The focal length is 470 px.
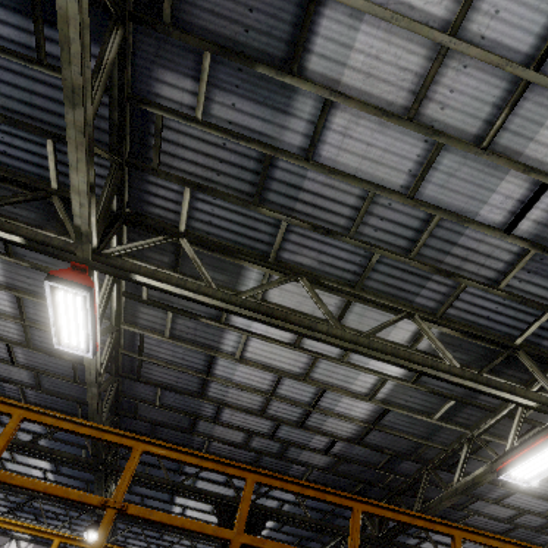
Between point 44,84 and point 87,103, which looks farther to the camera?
point 44,84

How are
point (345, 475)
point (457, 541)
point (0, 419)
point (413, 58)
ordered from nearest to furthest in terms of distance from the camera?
point (457, 541) < point (413, 58) < point (345, 475) < point (0, 419)

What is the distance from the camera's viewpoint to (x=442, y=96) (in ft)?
16.9

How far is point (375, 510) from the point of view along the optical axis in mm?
4134

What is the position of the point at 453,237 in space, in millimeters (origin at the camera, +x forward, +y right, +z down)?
(6387, 2523, -504)

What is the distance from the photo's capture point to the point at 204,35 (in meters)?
5.32

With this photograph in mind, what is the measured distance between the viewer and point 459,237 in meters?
6.36

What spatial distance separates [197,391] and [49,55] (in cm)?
714

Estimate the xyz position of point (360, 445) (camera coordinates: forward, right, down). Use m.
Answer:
(10.84, 2.08, 4.08)

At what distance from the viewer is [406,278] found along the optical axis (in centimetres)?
709

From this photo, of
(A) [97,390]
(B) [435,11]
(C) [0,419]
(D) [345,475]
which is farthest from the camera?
(C) [0,419]

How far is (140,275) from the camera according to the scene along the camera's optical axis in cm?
651

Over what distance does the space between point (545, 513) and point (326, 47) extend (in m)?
12.7

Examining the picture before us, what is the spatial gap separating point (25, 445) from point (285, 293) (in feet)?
27.5

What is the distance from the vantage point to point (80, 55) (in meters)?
4.54

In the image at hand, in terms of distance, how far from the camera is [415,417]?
9.70 metres

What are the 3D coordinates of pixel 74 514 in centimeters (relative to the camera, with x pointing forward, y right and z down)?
(1928, -789, 968)

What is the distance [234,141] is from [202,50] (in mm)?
1108

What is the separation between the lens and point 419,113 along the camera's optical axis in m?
5.35

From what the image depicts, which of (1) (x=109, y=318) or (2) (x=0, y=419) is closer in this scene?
(1) (x=109, y=318)

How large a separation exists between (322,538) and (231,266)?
12.8 meters

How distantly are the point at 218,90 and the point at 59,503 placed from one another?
17778 mm

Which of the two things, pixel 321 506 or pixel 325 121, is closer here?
pixel 325 121
